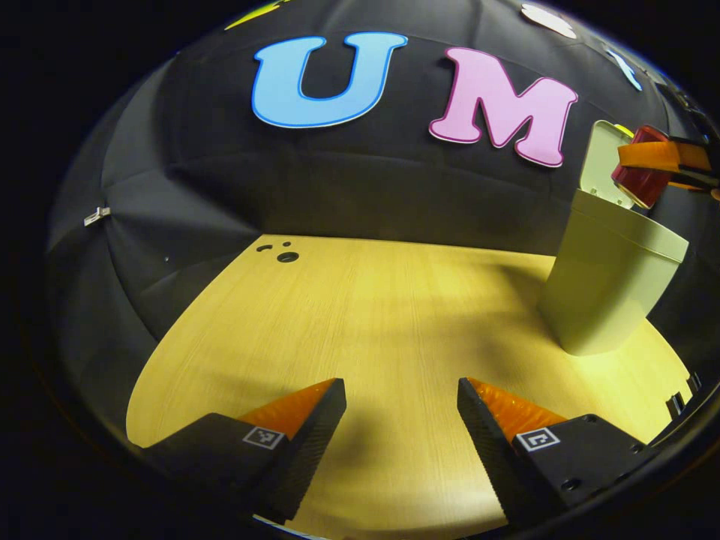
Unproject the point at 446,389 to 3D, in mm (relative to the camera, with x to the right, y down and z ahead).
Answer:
(106, 178, 262)

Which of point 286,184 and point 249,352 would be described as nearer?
point 249,352

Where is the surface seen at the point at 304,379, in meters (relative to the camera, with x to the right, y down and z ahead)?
(-0.079, 0.162, 0.282)

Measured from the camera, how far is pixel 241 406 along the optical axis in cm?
23.6

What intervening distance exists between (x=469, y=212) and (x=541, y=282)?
277 mm

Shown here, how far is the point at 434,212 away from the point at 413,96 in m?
0.319

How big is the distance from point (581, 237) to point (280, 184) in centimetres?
62.8

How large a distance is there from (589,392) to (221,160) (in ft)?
2.993

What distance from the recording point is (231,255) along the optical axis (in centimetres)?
62.9

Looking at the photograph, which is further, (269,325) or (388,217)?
(388,217)

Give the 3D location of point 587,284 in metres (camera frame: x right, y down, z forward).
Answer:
(0.357, 0.024, 0.253)

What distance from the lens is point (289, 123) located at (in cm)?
40.3

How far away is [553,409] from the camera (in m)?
0.195

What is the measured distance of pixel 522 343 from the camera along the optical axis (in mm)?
318

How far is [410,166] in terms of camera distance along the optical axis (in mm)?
468

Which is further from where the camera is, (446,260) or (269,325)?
(446,260)

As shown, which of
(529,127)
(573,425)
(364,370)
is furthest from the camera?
(529,127)

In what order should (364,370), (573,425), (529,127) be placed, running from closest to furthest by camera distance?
(573,425) < (364,370) < (529,127)

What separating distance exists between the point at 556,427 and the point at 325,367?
29.0 centimetres

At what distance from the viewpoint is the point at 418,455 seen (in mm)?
182

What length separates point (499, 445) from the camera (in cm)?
6.2

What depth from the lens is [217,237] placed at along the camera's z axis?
58.4 cm

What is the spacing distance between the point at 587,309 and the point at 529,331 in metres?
0.123
